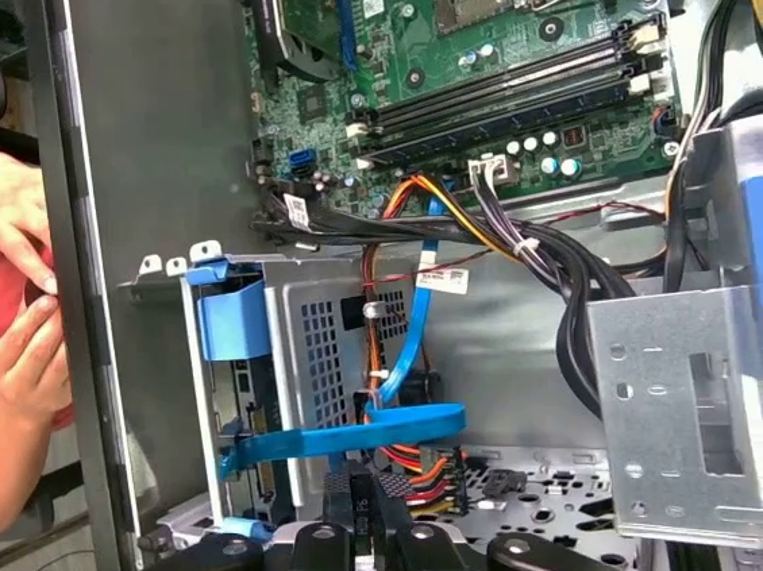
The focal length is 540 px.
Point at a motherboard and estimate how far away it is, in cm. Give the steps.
Pixel: (395, 68)
Opposite edges: (251, 89), (674, 89)
Size in pixels = 674 - 251 = 423 px
True size ≈ 25.4 cm
Distance = focal length * true size / size in pixels = 540 * 25.4 / 423 = 32.4 cm
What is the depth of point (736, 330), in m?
0.121
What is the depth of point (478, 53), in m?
0.289
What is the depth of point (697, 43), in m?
0.244
